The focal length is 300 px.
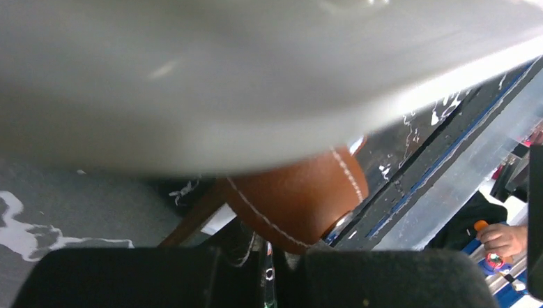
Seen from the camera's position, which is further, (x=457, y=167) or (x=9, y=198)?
(x=457, y=167)

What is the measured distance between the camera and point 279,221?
0.280 feet

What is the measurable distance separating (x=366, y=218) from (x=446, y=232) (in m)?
0.759

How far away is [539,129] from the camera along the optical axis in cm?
72.1

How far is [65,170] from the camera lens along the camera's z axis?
0.096m

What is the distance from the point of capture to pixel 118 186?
11.1 cm

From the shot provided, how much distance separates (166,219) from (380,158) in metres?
0.179

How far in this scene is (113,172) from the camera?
4.19 inches

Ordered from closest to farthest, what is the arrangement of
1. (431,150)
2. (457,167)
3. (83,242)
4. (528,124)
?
(83,242)
(431,150)
(457,167)
(528,124)

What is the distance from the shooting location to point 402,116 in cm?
21.8

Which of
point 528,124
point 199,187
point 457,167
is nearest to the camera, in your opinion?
point 199,187

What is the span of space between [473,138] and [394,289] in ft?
1.468

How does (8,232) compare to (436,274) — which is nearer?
(436,274)

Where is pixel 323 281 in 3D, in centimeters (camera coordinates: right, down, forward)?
(0.6, 1.4, 3.4)

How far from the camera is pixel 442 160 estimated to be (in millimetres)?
368

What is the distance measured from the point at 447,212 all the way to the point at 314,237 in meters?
0.721

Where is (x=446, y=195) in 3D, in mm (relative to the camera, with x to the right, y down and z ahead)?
(313, 73, 533)

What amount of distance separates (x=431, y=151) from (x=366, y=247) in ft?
0.494

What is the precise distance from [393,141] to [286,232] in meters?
0.187

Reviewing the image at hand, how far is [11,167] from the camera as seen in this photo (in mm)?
85

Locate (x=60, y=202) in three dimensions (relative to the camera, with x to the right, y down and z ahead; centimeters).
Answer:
(-7.1, 1.6, 10.1)

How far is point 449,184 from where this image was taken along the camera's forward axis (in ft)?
1.604

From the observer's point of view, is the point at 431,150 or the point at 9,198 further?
the point at 431,150
